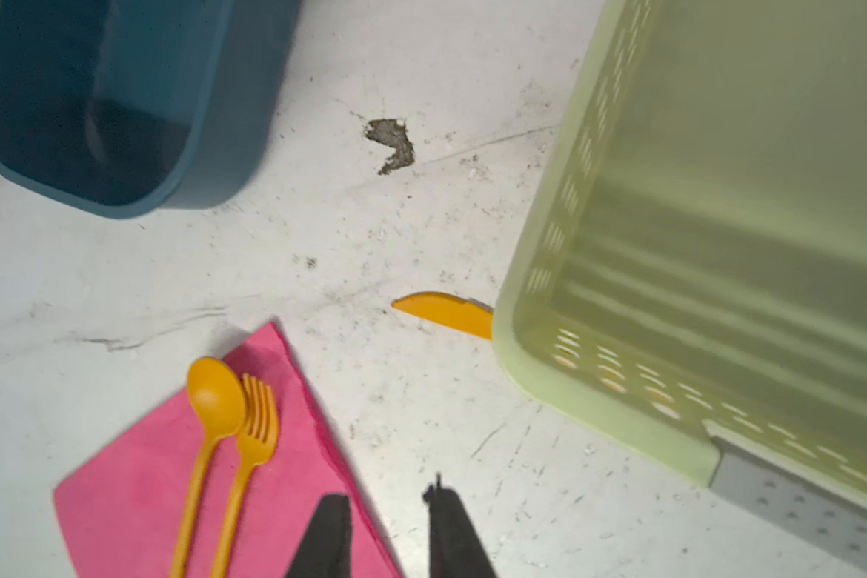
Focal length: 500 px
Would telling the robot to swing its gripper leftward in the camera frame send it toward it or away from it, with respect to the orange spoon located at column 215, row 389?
toward it
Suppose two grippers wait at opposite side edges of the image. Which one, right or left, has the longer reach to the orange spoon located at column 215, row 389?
right
